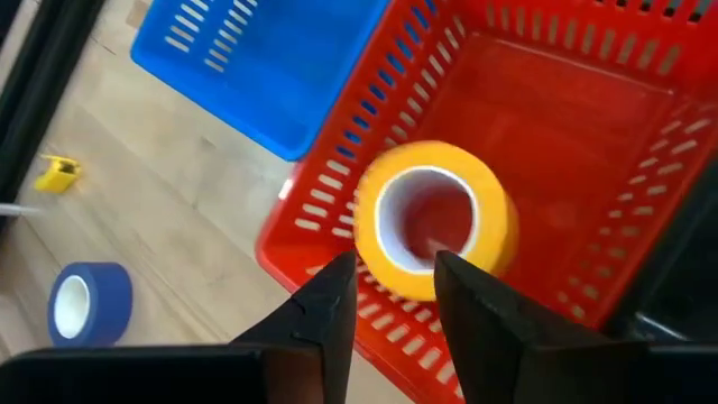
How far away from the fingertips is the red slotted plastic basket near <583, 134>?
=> Around 10.2 cm to the red slotted plastic basket near <583, 134>.
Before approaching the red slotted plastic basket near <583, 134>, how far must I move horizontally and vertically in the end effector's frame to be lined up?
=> In the gripper's frame, pointing the fingers straight at the red slotted plastic basket near <583, 134> calls for a shift of 8.1 cm to the right and 2.9 cm up.
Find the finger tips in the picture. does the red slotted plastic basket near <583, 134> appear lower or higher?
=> The red slotted plastic basket near <583, 134> is higher in the picture.
